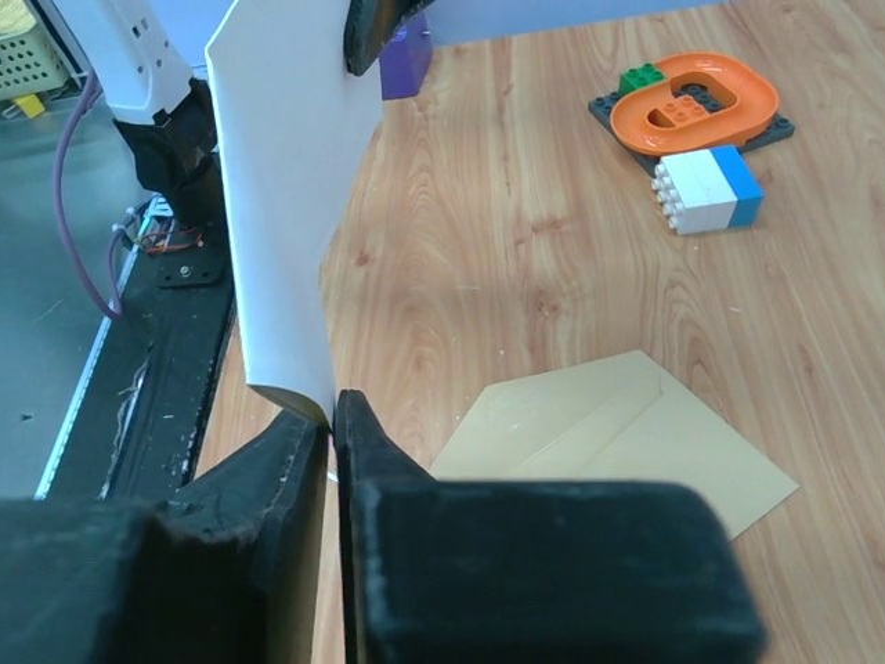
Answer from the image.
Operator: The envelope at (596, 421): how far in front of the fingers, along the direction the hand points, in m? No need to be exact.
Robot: 0.13
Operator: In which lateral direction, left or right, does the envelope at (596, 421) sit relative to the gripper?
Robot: right
